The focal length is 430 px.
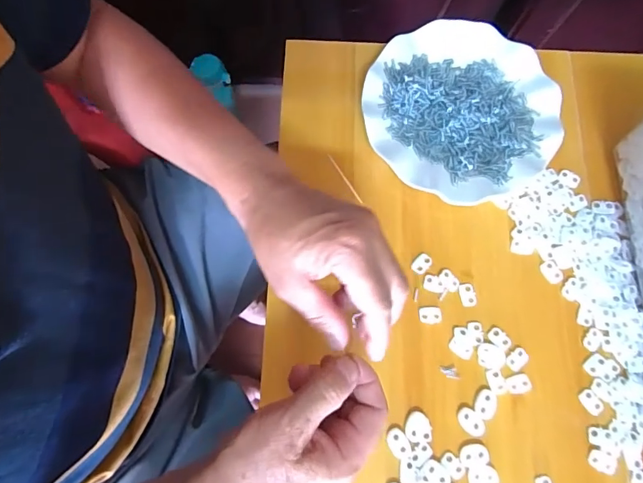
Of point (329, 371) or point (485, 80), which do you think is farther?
point (485, 80)

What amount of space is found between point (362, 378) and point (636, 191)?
11.59 inches

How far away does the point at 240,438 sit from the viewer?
0.935 feet

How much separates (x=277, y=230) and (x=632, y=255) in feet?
1.086

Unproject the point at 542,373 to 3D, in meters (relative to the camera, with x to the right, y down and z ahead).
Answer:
(0.186, 0.110, 0.395)

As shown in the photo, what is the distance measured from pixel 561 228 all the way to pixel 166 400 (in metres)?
0.416

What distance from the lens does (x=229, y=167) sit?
306 mm

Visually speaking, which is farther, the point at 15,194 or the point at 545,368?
the point at 545,368

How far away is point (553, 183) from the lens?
425 mm

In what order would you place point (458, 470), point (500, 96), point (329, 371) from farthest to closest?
point (500, 96)
point (458, 470)
point (329, 371)

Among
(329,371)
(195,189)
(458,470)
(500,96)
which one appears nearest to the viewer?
(329,371)

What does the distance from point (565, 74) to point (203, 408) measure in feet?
1.725

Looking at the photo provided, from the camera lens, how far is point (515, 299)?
0.406 metres

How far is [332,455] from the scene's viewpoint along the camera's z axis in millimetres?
290

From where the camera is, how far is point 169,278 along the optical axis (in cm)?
45.9

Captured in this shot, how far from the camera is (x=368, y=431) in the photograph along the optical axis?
30.3cm

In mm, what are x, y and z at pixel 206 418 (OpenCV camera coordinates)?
(-124, 185, 475)

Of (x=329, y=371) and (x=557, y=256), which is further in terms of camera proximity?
(x=557, y=256)

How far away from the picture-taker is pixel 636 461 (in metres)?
0.382

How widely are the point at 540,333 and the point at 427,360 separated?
10.3 cm

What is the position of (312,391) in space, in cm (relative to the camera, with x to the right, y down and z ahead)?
(-0.7, 9.5, 29.0)

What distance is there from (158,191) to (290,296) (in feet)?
0.818

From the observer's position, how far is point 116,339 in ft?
1.109
